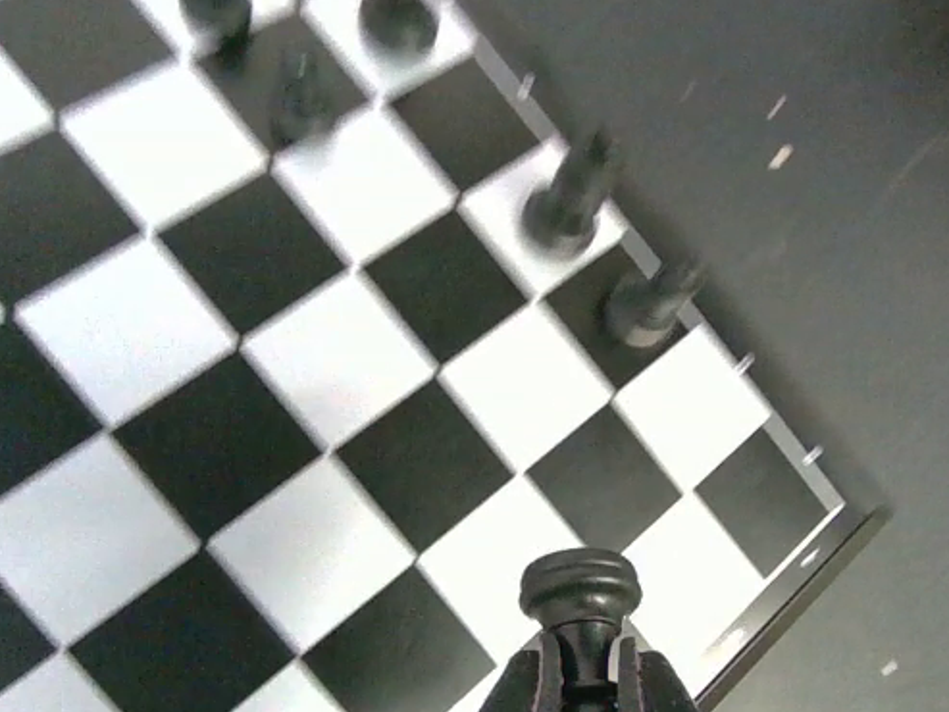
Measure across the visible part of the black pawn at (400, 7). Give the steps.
Physical size: about 1.7 cm
Endpoints: (360, 7), (428, 7)
Apparent size = 428 - 360 = 68 px
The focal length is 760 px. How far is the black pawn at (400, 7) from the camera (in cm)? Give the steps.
Distance from the camera = focal length * physical size / apparent size = 760 * 1.7 / 68 = 19.0 cm
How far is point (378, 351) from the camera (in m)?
0.178
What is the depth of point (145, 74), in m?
0.172
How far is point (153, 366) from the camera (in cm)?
16.3
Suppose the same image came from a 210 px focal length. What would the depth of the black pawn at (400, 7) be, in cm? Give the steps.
Distance from the camera = focal length * physical size / apparent size = 210 * 1.7 / 68 = 5.2 cm
